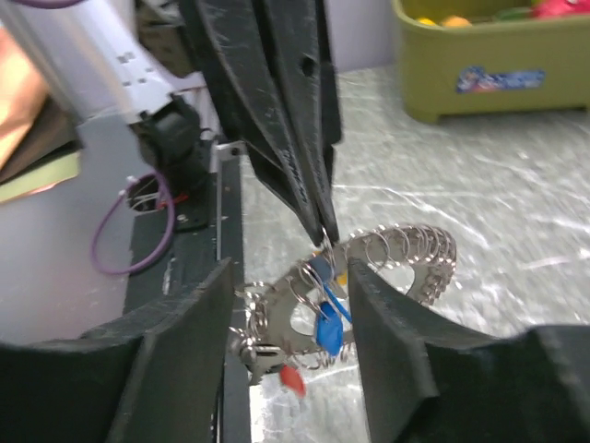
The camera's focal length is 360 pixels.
Where along the depth axis is the blue key at column 327, row 325, counting from the camera? I need it in centimetres. Answer in JSON.
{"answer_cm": 18}
What is the lateral distance, with direction, from the gripper tips to the blue key at column 327, row 325? I need it in centimetres. Answer in JSON. Positive means right.
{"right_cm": 2}
